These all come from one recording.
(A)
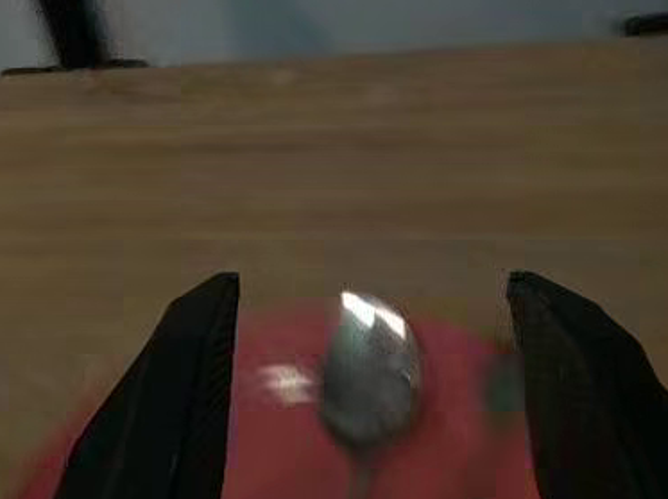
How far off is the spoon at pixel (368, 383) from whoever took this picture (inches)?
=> Approx. 10.4 inches.
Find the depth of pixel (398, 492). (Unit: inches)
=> Approx. 9.1 inches.
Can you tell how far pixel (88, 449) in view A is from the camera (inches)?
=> Approx. 2.8 inches.
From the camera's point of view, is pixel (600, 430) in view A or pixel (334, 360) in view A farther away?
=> Pixel (334, 360) in view A.
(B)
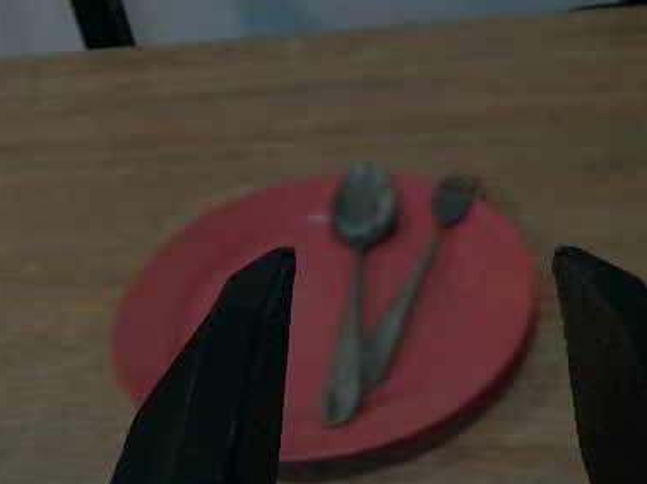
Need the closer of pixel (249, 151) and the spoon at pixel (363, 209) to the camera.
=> The spoon at pixel (363, 209).
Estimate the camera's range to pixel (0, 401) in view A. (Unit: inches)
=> Approx. 12.5 inches.
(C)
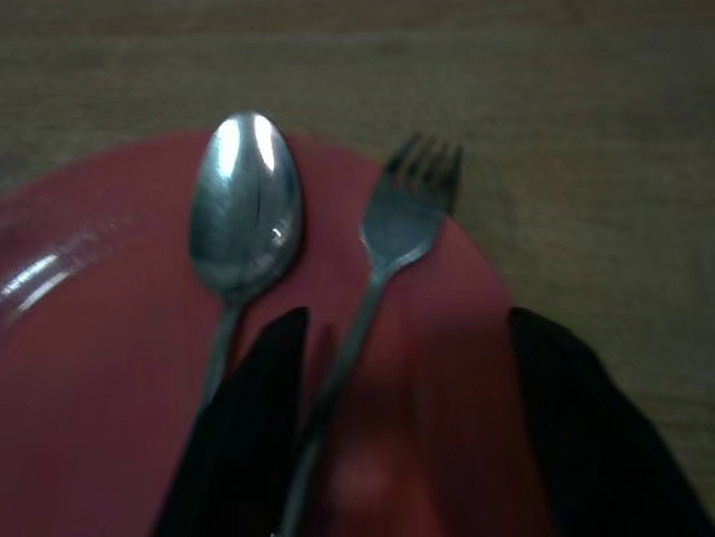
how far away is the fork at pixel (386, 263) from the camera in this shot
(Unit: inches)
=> Approx. 4.8 inches.
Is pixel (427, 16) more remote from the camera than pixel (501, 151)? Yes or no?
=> Yes.
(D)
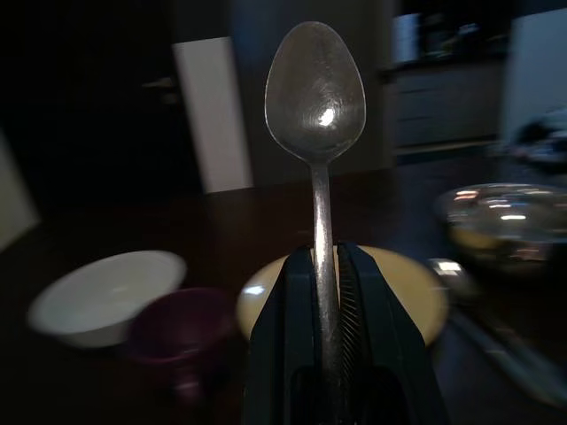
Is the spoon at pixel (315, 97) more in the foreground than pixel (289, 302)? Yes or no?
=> No.
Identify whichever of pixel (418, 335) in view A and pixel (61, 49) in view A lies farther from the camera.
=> Pixel (61, 49) in view A.
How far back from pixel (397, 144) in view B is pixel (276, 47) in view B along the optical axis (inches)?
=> Approx. 8.7 inches.
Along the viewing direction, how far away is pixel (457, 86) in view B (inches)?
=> Approx. 21.2 inches.
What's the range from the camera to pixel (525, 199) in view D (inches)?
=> Approx. 17.9 inches.
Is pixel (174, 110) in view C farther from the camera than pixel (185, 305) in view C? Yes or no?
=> Yes.
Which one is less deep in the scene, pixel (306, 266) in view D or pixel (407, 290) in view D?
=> Pixel (306, 266) in view D.
